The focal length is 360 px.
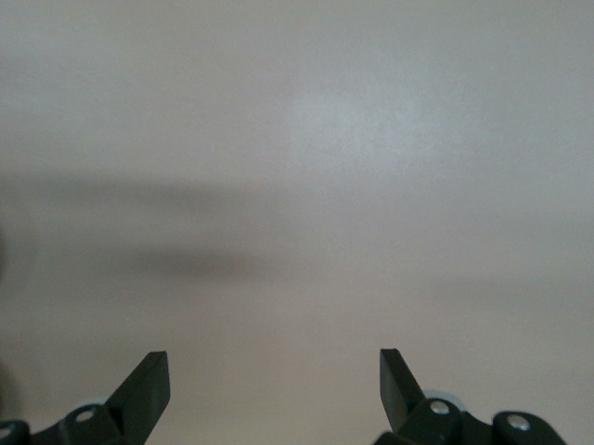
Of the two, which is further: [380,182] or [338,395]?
[338,395]

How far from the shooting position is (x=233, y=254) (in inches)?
17.50

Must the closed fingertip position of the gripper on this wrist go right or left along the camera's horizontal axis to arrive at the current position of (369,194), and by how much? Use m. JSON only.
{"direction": "right", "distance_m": 0.096}

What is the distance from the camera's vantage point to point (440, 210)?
44.3 centimetres

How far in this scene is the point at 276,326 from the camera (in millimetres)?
465

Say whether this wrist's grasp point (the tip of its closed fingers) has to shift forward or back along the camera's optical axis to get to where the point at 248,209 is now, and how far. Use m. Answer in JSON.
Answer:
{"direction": "forward", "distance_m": 0.270}

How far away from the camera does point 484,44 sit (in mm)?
407

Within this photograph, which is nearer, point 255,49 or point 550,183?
point 255,49

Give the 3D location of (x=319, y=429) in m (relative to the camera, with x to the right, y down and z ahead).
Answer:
(0.029, 0.288, 0.498)

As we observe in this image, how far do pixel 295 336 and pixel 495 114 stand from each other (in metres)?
0.367

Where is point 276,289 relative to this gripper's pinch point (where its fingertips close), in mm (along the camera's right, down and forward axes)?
(-18, 24, 291)

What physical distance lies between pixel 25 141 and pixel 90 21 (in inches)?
6.09

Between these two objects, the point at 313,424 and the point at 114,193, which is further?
the point at 313,424

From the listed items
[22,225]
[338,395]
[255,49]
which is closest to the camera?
[255,49]

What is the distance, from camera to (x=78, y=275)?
0.443 meters

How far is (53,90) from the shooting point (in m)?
0.400

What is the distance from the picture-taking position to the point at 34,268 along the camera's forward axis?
0.439 meters

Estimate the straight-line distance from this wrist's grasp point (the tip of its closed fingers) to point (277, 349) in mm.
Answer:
326

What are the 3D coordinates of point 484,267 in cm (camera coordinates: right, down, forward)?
(23.9, 5.6, 46.0)

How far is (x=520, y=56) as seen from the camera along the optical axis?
41.1 cm

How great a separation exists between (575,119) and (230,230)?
43.7 cm

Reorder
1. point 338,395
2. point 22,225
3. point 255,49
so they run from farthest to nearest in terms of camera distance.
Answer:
point 338,395
point 22,225
point 255,49

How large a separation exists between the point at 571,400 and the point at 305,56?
23.13 inches

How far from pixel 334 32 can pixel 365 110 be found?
9.2cm

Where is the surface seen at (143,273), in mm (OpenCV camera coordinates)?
(-194, 62, 445)

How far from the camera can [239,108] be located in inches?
16.18

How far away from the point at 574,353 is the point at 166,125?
0.612m
